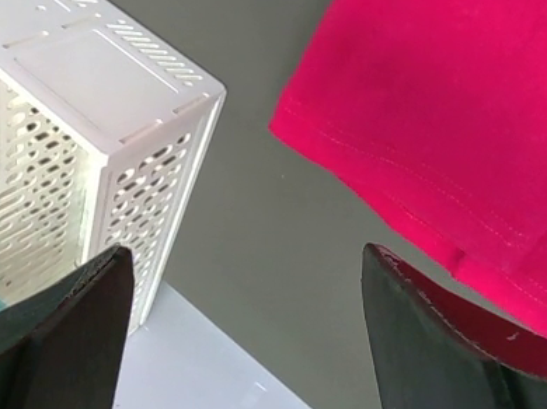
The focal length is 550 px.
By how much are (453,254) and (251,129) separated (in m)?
0.12

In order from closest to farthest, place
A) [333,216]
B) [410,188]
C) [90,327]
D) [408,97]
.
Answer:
1. [90,327]
2. [408,97]
3. [410,188]
4. [333,216]

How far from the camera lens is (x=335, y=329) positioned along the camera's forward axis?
0.34 m

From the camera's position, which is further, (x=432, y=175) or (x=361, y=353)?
(x=361, y=353)

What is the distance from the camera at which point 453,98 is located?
0.22 m

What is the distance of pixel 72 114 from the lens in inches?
9.44

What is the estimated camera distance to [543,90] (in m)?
0.20

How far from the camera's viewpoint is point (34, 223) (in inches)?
15.10

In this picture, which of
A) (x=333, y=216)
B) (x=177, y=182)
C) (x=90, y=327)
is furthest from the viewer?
(x=177, y=182)

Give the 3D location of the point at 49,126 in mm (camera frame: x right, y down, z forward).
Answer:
(-137, -48, 326)

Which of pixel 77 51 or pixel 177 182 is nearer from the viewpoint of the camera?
pixel 77 51

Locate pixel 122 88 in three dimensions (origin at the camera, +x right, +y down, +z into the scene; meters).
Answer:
(-0.074, -0.057, 0.262)

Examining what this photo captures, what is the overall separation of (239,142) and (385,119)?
0.10 m

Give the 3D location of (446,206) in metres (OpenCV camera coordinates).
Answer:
(0.075, 0.001, 0.244)

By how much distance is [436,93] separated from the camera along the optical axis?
0.22 metres

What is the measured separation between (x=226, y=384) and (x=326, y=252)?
0.21m

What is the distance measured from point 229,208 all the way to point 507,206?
165mm

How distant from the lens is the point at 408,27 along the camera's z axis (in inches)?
8.37

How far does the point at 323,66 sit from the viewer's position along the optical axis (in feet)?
0.79

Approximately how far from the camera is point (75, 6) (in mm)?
293

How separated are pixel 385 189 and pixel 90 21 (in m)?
0.18

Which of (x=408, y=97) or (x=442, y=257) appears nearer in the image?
(x=408, y=97)

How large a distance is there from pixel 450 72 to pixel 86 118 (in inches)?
6.12
